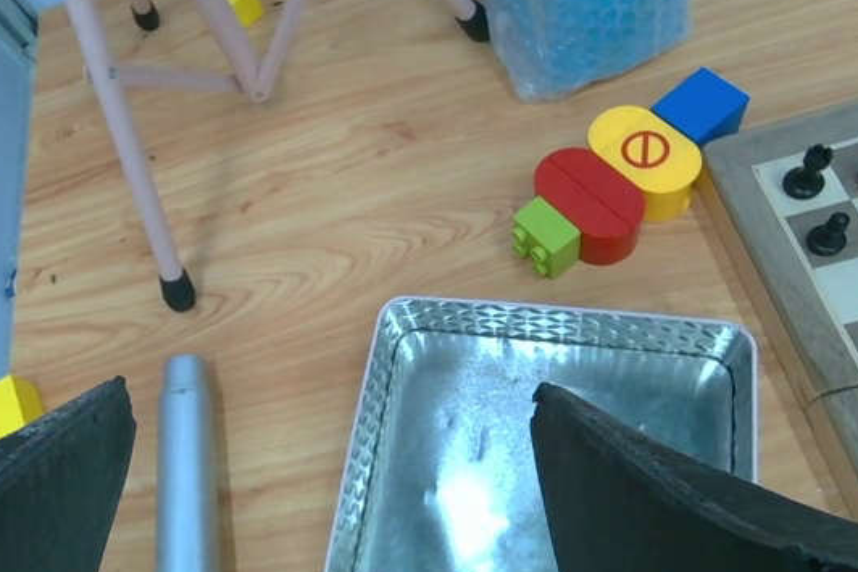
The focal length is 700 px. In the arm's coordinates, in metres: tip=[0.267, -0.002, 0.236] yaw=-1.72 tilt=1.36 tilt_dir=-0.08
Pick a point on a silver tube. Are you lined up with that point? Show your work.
Silver tube: pixel (187, 521)
Spot straight below the gripper: (465, 545)
Gap right in the picture ≈ -0.135 m
Gap up in the picture ≈ 0.012 m
Picture right, in the arm's axes = (cos(yaw), sin(yaw)) = (cos(-1.72), sin(-1.72)) = (-0.149, -0.989)
Picture up, in the arm's axes = (-sin(yaw), cos(yaw)) = (0.989, -0.149)
Move = gap right · picture right + gap up · picture up = -0.135 · (-0.149, -0.989) + 0.012 · (0.989, -0.149) = (0.032, 0.132) m
New position = tip + move = (0.267, -0.002) + (0.032, 0.132) = (0.299, 0.130) m
Length of the move = √(0.032² + 0.132²) = 0.136 m
Lined up (within 0.02 m)? 0.136 ≥ 0.02, so no
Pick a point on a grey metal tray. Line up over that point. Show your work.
Grey metal tray: pixel (481, 472)
Spot straight below the gripper: (465, 545)
Gap right in the picture ≈ 0.011 m
Gap up in the picture ≈ 0.035 m
Picture right, in the arm's axes = (cos(yaw), sin(yaw)) = (cos(-1.72), sin(-1.72)) = (-0.149, -0.989)
Picture up, in the arm's axes = (-sin(yaw), cos(yaw)) = (0.989, -0.149)
Move = gap right · picture right + gap up · picture up = 0.011 · (-0.149, -0.989) + 0.035 · (0.989, -0.149) = (0.033, -0.016) m
New position = tip + move = (0.267, -0.002) + (0.033, -0.016) = (0.300, -0.018) m
Length of the move = √(0.033² + (-0.016)²) = 0.037 m
Lined up to begin with (within 0.02 m)? 0.037 ≥ 0.02, so no
